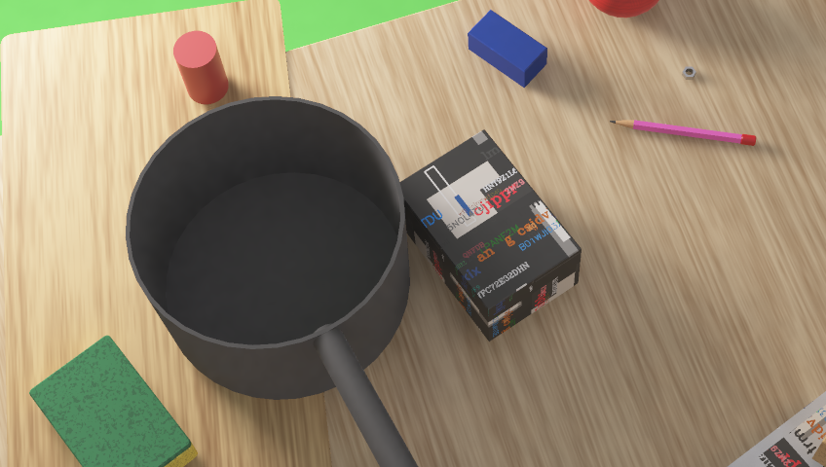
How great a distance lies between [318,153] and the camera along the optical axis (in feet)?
3.89

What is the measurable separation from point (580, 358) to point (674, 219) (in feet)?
0.46

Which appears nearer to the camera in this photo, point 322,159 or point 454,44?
point 322,159

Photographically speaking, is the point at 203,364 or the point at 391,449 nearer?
the point at 391,449

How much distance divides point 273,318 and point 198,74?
0.21m

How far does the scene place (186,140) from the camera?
113.0 centimetres

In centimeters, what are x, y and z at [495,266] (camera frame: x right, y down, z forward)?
(6.0, 2.4, 111.3)

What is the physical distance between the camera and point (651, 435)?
1.12 metres

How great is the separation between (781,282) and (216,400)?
440 millimetres

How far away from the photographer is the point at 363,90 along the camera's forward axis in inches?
49.56

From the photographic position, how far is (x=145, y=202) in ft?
3.67

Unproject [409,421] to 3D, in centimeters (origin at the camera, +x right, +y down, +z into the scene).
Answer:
(-0.3, 14.0, 113.5)

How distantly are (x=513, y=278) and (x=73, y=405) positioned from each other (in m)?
0.34

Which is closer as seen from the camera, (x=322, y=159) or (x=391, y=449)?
(x=391, y=449)

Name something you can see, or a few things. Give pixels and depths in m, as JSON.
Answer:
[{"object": "block", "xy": [507, 48], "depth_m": 1.237}, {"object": "cylinder", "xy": [201, 67], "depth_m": 1.209}]

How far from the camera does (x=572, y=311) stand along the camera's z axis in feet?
3.82

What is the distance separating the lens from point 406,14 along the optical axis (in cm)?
232.7

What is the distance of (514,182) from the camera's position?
1.14 metres
